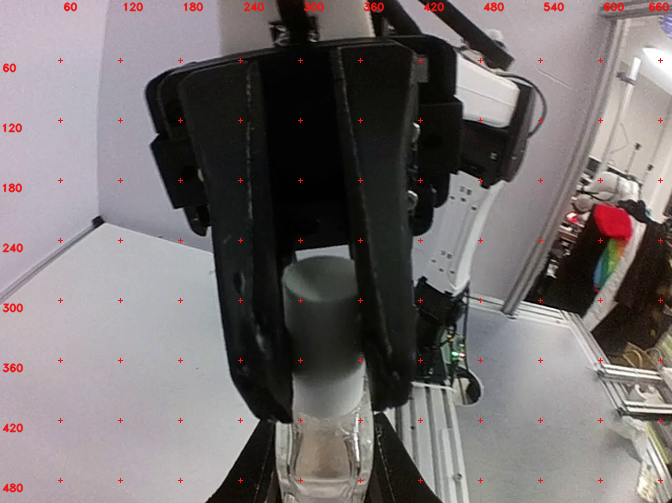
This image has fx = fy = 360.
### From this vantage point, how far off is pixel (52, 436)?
31.1 cm

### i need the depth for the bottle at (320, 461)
6.6 cm

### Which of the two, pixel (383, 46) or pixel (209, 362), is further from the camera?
pixel (209, 362)

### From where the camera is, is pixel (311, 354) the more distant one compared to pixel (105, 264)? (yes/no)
no

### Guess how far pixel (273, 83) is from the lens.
9.0 cm

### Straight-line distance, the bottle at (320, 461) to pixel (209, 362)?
49.0 cm

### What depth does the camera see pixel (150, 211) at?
78.4 cm

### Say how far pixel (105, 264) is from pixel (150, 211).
19.3 cm

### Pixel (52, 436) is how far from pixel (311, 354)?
47.5 cm

